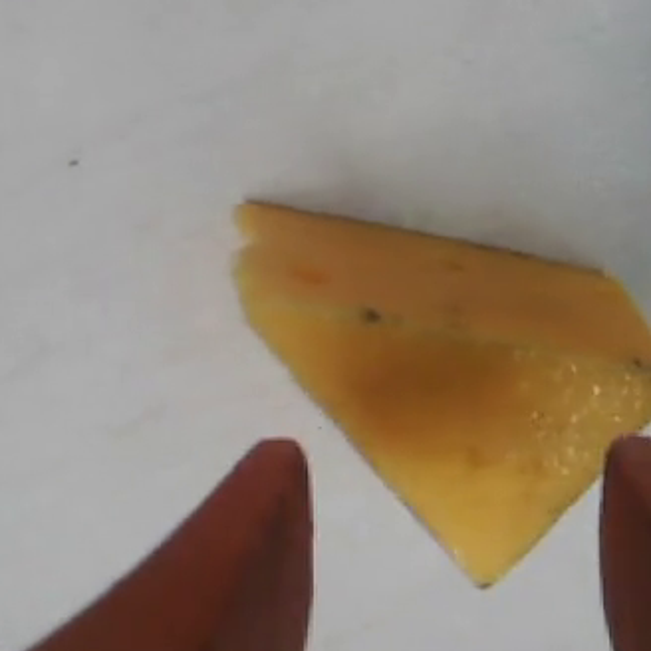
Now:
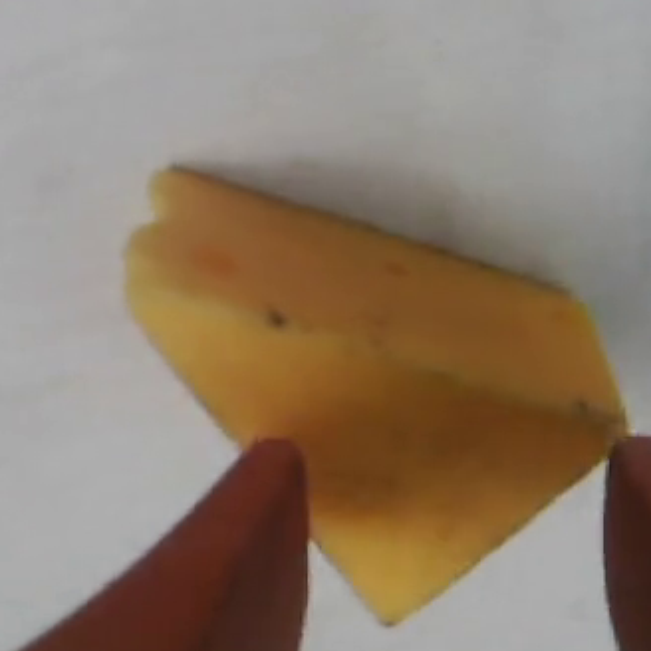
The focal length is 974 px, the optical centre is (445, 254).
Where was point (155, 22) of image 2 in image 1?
[224, 76]
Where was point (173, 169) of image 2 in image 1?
[248, 202]
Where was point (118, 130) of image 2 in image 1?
[198, 173]
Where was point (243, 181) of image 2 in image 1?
[308, 205]
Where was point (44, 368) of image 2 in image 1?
[147, 394]
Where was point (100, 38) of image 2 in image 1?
[178, 95]
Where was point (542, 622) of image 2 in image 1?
hidden
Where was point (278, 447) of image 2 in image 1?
on the gripper
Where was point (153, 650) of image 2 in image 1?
on the gripper
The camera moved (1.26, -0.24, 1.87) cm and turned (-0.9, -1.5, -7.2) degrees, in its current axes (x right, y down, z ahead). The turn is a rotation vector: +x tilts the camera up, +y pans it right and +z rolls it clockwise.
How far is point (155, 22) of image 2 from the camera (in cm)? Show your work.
Same point in image 1: (224, 76)
Lens distortion: small
Without the rotation = (224, 76) rotated by (0.9, 1.5, 7.2) degrees = (275, 36)
Disparity in x = 275 − 155 = 120 px
Pixels from centre = 275 − 445 = -170 px
Depth = (focal length × move right − pixels from centre × move ahead) ÷ disparity = (974 × 1.26 − (-170) × 1.87) ÷ 120 = (1227.24 − (-317.9)) ÷ 120 = 1545.14 ÷ 120 = 12.9 cm
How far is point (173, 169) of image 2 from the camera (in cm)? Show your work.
Same point in image 1: (248, 202)
Lens distortion: small
Without the rotation = (248, 202) rotated by (0.9, 1.5, 7.2) degrees = (283, 164)
Disparity in x = 283 − 173 = 110 px
Pixels from centre = 283 − 445 = -162 px
Depth = (focal length × move right − pixels from centre × move ahead) ÷ disparity = (974 × 1.26 − (-162) × 1.87) ÷ 110 = (1227.24 − (-302.94)) ÷ 110 = 1530.18 ÷ 110 = 13.9 cm
